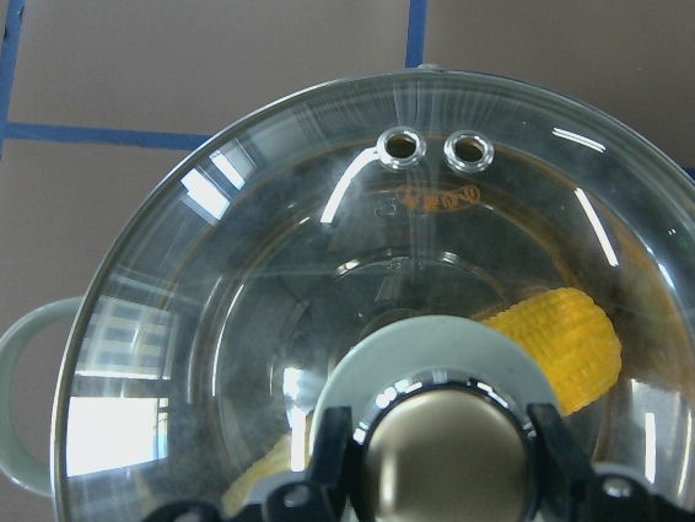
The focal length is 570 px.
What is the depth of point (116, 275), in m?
0.198
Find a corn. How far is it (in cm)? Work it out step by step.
Pixel: (562, 331)
Endpoints: (528, 299), (607, 390)
Apparent size = √((607 − 528)² + (390 − 299)²) = 121 px
Real size ≈ 4.8 cm
Depth = focal length × real size / apparent size = 570 × 4.8 / 121 = 22.6 cm
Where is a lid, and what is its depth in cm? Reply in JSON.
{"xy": [265, 240], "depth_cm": 24.1}
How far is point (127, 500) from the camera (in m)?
0.194
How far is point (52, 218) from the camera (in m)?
0.328
